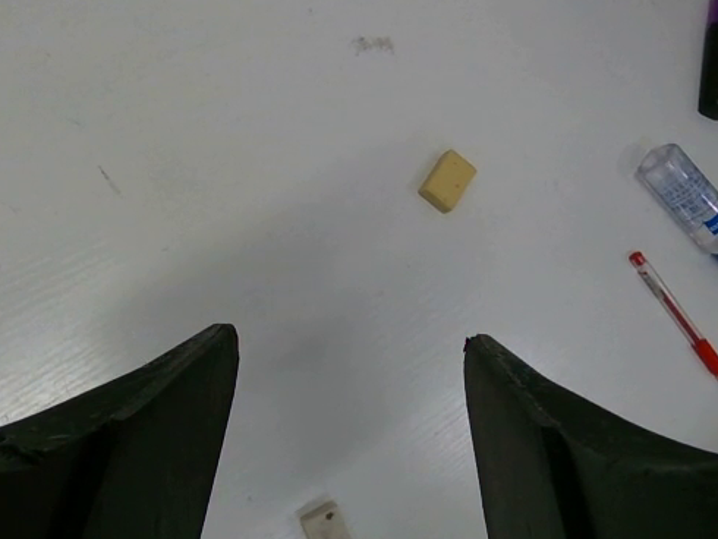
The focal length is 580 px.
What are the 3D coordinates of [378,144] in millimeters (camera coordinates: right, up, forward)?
(12, 75, 348)

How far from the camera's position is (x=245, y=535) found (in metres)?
0.296

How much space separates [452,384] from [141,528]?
27.0 cm

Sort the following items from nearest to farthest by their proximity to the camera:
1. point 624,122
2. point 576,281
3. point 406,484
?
point 406,484 < point 576,281 < point 624,122

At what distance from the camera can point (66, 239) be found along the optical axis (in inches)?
11.24

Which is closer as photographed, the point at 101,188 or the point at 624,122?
the point at 101,188

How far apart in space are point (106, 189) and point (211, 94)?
0.077 m

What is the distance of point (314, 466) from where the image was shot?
1.025 feet

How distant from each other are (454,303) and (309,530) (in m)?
0.153

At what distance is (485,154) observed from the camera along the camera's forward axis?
0.372 metres

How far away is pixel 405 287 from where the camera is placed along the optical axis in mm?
342

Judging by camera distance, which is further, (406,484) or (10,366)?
(406,484)

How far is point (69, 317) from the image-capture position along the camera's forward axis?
28.2 centimetres

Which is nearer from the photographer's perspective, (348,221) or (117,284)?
(117,284)

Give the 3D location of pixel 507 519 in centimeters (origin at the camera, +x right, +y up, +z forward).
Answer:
(2.7, -4.5, 10.2)

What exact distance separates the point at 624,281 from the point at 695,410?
0.362 ft

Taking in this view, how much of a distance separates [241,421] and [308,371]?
0.044 metres

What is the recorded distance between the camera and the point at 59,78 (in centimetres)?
29.3

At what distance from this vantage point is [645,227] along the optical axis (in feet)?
1.346

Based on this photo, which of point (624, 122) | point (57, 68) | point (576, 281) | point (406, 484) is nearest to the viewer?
point (57, 68)

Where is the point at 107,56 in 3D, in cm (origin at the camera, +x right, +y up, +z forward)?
(-13.1, 11.1, 30.2)

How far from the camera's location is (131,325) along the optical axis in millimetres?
290

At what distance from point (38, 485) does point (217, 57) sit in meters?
0.296
